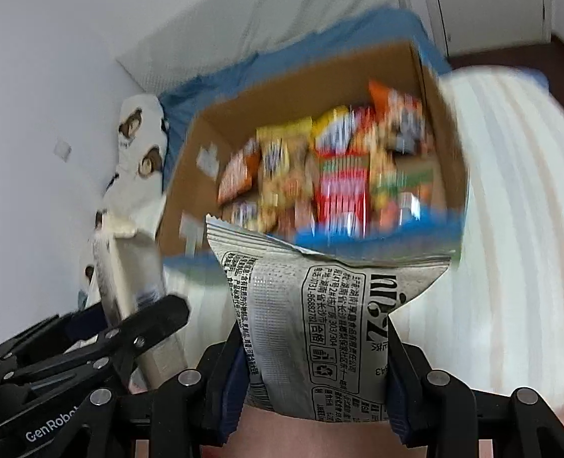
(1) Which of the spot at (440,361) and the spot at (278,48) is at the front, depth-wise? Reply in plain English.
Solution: The spot at (440,361).
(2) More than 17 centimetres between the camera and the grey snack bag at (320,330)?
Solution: no
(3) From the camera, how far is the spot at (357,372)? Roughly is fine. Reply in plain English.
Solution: Looks like 8 centimetres.
